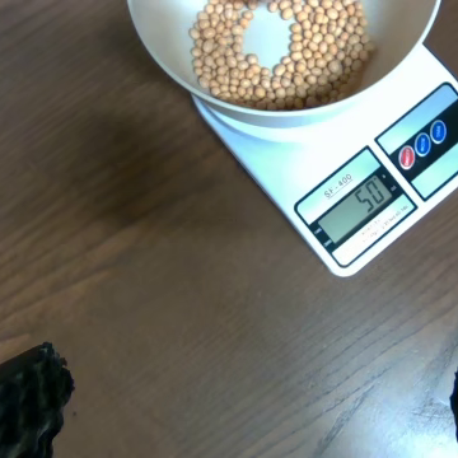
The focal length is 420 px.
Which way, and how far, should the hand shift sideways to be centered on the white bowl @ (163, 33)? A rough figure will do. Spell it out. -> Left: six centimetres.
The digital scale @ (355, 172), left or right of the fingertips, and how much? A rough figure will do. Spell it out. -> Right: six centimetres.
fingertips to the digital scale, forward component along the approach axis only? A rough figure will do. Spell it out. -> Twenty centimetres.
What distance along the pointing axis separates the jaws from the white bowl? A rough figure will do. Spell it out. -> Twenty centimetres.
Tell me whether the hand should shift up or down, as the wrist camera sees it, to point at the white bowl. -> Up.
